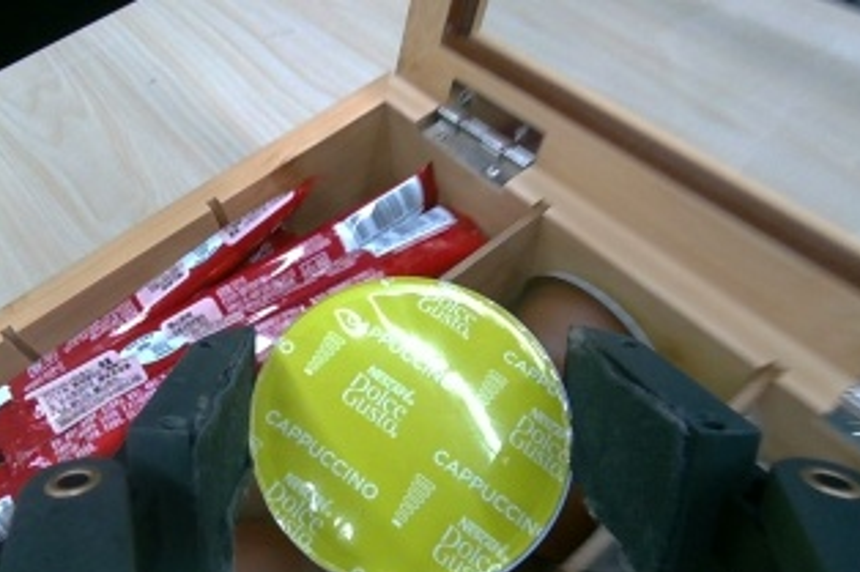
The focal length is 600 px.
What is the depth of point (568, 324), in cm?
16.6
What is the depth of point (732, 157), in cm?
26.5
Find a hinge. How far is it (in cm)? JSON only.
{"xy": [488, 140], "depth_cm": 18.4}
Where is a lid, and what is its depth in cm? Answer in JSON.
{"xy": [409, 414], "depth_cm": 8.4}
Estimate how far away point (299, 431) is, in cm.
8.6
